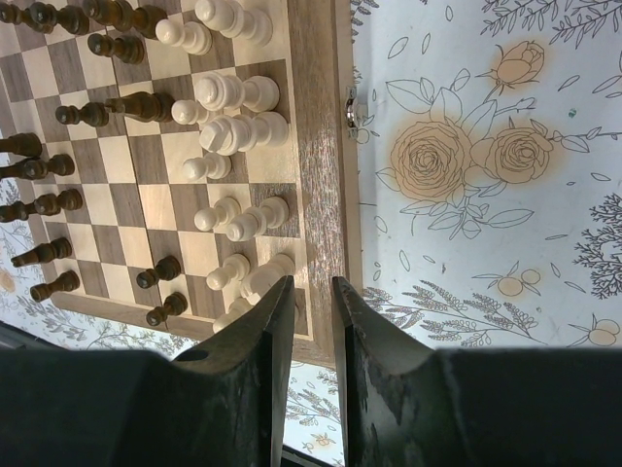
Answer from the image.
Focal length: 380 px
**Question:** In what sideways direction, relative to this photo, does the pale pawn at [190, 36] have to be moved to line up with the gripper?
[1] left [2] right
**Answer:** 2

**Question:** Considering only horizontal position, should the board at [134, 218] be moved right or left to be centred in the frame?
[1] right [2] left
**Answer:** 1

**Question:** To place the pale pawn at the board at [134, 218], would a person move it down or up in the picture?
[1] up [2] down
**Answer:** 2

